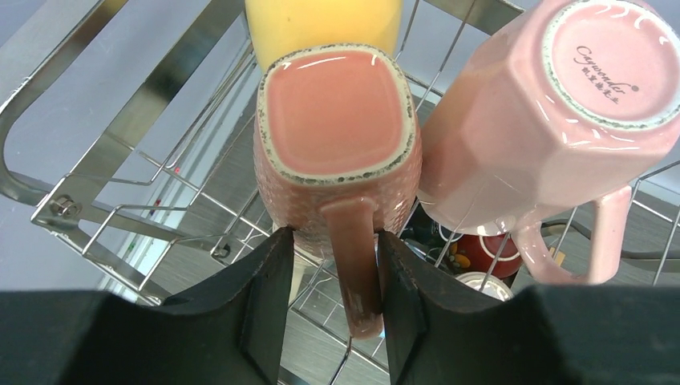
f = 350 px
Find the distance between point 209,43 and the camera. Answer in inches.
Looks like 8.9 inches.
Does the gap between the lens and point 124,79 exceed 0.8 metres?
no
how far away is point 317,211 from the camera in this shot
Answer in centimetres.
Close to 11.8 centimetres.
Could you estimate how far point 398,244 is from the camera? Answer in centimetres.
Looks like 12.2 centimetres.
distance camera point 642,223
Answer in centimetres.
It's roughly 56.1 centimetres from the lens.
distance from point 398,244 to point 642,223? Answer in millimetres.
Best guess: 648 millimetres.
